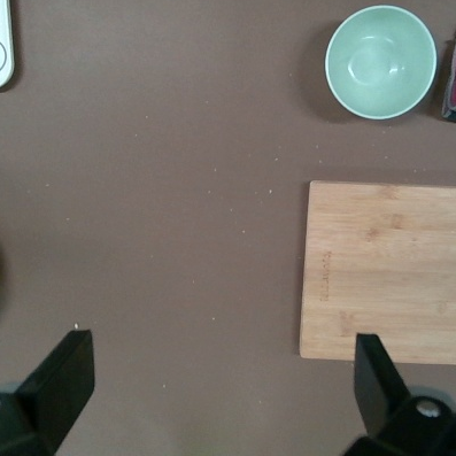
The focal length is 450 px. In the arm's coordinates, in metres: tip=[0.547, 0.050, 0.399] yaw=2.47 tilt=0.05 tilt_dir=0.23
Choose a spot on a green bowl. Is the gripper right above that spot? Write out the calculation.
Green bowl: at (381, 53)
Spot straight below the gripper: (256, 179)
Gap right in the image ~ 0.145 m
Gap up in the image ~ 0.150 m
Image right, in the arm's axes = (cos(yaw), sin(yaw)) = (cos(2.47), sin(2.47)) = (-0.783, 0.622)
Image up, in the arm's axes = (-sin(yaw), cos(yaw)) = (-0.622, -0.783)
Move = gap right * image right + gap up * image up = 0.145 * (-0.783, 0.622) + 0.150 * (-0.622, -0.783) = (-0.207, -0.027) m
Goal = tip + move = (0.547, 0.050) + (-0.207, -0.027) = (0.340, 0.023) m
Distance to move = sqrt((-0.207)**2 + (-0.027)**2) = 0.209 m
Lined up (within 0.02 m)? 0.209 >= 0.02, so no
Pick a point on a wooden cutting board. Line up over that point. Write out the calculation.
Wooden cutting board: at (399, 267)
Spot straight below the gripper: (256, 179)
Gap right in the image ~ 0.179 m
Gap up in the image ~ -0.111 m
Image right, in the arm's axes = (cos(yaw), sin(yaw)) = (cos(2.47), sin(2.47)) = (-0.783, 0.622)
Image up, in the arm's axes = (-sin(yaw), cos(yaw)) = (-0.622, -0.783)
Move = gap right * image right + gap up * image up = 0.179 * (-0.783, 0.622) + (-0.111) * (-0.622, -0.783) = (-0.071, 0.198) m
Goal = tip + move = (0.547, 0.050) + (-0.071, 0.198) = (0.476, 0.248) m
Distance to move = sqrt((-0.071)**2 + 0.198**2) = 0.210 m
Already lined up (within 0.02 m)? 0.210 >= 0.02, so no
